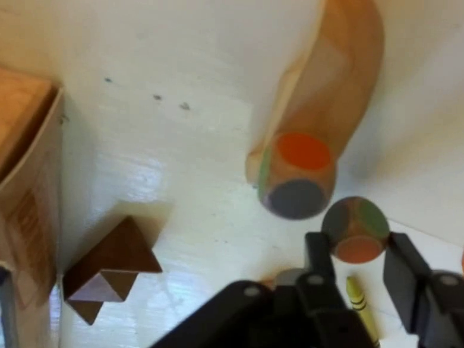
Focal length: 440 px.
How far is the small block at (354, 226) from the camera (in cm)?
16.4
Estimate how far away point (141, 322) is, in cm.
25.7
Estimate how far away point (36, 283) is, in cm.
15.9
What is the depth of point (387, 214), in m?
0.19
